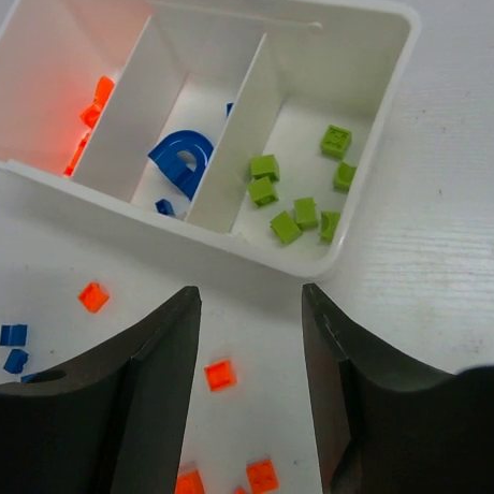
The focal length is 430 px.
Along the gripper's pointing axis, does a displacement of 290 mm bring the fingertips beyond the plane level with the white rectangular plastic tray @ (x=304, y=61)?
Yep

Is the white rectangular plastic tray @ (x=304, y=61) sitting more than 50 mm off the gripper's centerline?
Nope

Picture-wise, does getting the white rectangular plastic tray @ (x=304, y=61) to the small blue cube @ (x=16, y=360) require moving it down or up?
down

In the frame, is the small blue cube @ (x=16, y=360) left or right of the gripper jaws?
left

